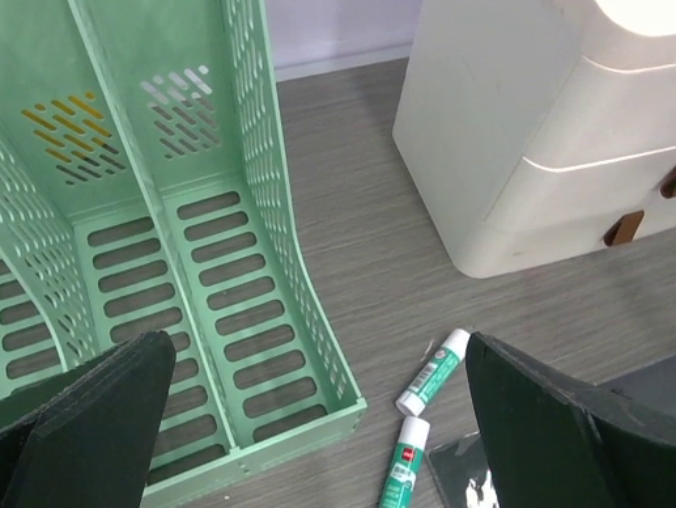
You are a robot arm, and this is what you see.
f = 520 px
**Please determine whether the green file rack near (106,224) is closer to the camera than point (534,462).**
no

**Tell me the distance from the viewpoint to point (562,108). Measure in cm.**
28.9 cm

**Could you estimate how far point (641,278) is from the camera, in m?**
0.468 m

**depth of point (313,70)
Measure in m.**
0.589 m

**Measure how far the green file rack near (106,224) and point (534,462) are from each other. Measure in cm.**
42.9 cm

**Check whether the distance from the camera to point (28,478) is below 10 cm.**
yes

